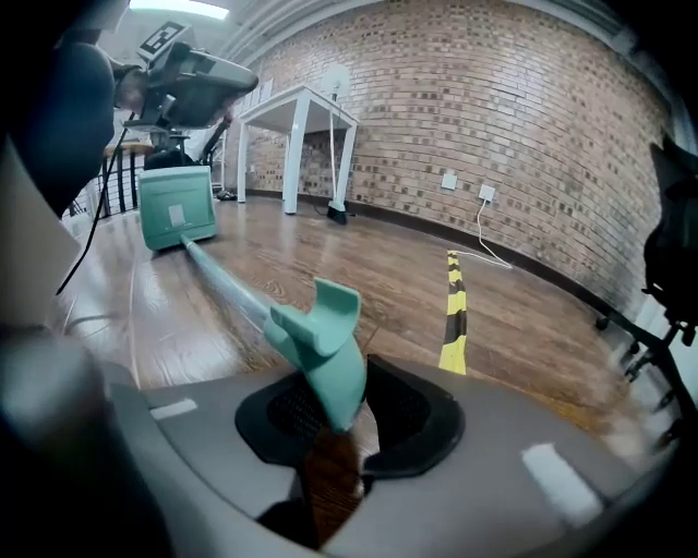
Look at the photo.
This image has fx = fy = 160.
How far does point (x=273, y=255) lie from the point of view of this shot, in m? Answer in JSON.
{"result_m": 0.379}
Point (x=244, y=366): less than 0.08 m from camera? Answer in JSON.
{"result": false}
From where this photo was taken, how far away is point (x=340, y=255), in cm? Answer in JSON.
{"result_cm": 44.5}
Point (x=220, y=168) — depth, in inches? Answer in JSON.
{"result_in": 86.8}
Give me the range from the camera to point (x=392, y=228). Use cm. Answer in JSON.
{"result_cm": 101.0}
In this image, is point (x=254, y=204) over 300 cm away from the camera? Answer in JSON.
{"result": false}
